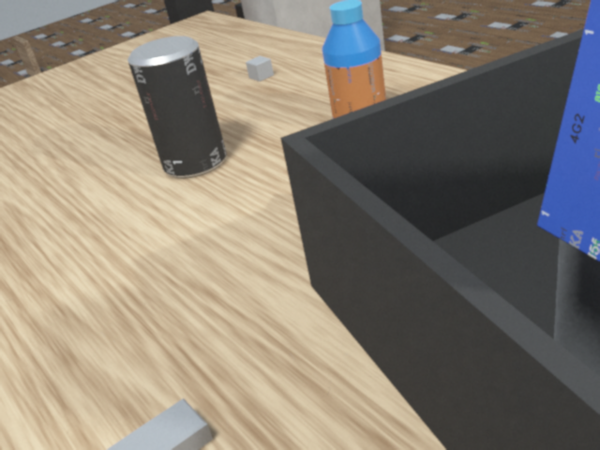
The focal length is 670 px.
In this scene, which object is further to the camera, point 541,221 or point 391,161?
point 391,161

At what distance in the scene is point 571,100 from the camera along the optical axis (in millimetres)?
264

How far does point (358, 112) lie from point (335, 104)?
0.236 metres

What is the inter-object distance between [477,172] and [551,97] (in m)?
0.076

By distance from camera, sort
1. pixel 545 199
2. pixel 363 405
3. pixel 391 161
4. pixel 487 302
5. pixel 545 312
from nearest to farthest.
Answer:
pixel 487 302
pixel 545 199
pixel 363 405
pixel 545 312
pixel 391 161

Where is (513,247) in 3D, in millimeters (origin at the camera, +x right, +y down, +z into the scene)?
(151, 16, 472)

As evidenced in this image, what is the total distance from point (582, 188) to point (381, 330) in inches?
5.83

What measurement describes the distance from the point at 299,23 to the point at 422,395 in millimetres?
2362

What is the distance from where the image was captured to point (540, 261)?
0.455m

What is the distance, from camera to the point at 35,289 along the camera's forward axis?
21.12 inches

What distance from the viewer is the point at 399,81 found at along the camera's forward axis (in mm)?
761

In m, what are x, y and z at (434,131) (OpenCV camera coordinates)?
(0.091, -0.063, 0.448)

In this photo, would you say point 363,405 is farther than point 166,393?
No

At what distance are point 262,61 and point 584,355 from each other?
0.582 m

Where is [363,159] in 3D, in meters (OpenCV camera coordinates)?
(0.041, -0.042, 0.434)

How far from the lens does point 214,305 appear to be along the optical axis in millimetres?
481

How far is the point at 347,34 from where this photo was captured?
0.615 m

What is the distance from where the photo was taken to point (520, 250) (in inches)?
18.42

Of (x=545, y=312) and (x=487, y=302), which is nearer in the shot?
(x=487, y=302)

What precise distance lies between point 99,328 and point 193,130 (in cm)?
22.0

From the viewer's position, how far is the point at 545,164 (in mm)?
508

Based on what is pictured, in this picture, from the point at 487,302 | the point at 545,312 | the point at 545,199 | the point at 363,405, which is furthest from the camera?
the point at 545,312

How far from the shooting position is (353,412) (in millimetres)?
378
